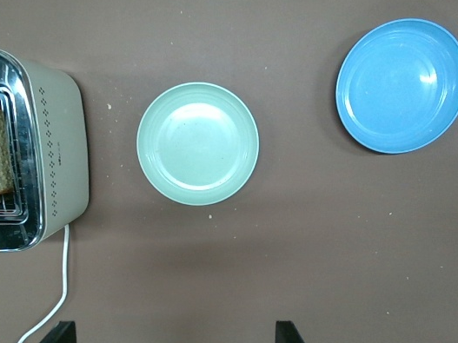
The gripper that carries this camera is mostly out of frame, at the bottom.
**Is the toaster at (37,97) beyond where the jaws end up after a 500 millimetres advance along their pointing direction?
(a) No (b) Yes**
(a) No

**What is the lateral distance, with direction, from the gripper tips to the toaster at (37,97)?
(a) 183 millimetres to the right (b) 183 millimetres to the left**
(b) 183 millimetres to the left

